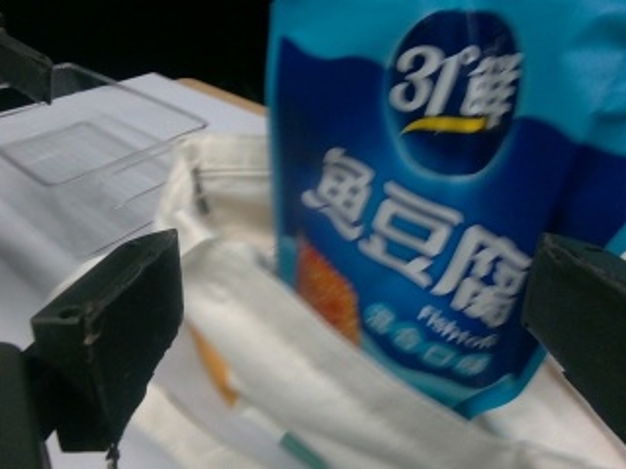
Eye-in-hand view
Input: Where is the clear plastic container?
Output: The clear plastic container is on the white table, to the left of the cream cloth bag.
Input: Report the depth value at point (589,210).
Output: approx. 0.134 m
Input: Less than 0.1 m from the camera: is that where the pouch at (443,196) is?
Output: nope
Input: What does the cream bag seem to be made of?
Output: Fabric, possibly canvas
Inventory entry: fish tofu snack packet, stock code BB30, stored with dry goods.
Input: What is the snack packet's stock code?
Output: The snack packet's stock code is BB30.
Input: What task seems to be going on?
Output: The gripper seems to be putting a snack packet into a cloth bag or taking it out.
